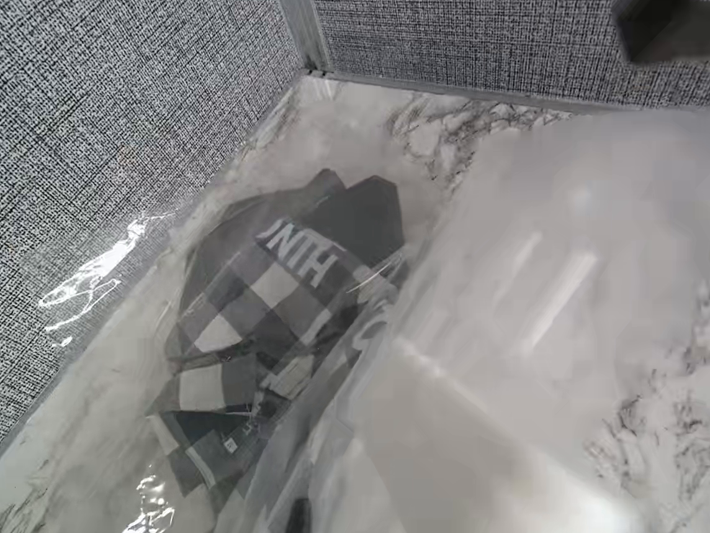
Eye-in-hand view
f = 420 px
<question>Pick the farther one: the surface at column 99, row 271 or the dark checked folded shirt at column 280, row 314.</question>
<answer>The surface at column 99, row 271.</answer>
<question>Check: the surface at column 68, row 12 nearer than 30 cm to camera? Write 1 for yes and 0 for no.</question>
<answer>0</answer>
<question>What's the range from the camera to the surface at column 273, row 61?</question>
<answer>Approximately 68.0 cm.</answer>
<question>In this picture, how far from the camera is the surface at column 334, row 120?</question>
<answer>Approximately 57.5 cm.</answer>
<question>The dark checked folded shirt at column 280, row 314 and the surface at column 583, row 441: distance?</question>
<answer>Approximately 27.9 cm.</answer>
